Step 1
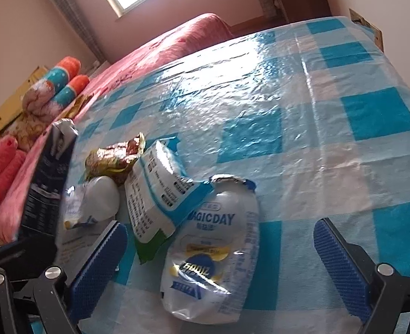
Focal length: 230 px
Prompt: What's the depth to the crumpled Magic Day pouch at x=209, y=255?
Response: 0.128m

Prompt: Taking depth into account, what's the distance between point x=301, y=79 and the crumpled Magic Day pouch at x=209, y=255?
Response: 0.191m

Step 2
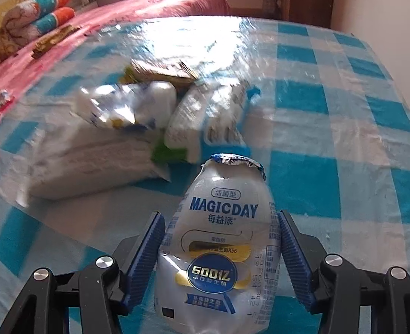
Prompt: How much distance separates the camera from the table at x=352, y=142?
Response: 0.177m

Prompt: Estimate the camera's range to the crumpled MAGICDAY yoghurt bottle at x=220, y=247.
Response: 0.098m

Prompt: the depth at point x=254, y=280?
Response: 0.087m

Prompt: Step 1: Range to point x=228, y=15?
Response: 2.200m

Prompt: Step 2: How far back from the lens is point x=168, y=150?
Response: 0.171m

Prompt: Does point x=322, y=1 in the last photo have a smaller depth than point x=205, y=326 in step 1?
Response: No

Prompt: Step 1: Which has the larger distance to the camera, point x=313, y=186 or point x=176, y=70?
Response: Point x=176, y=70

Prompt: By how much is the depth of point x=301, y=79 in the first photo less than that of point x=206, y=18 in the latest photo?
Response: 0.200m

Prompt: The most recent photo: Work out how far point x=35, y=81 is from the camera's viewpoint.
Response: 0.332m

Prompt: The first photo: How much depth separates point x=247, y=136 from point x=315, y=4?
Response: 0.901m

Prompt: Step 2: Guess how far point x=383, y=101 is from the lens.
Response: 0.210m

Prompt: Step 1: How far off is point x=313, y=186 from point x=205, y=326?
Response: 0.110m

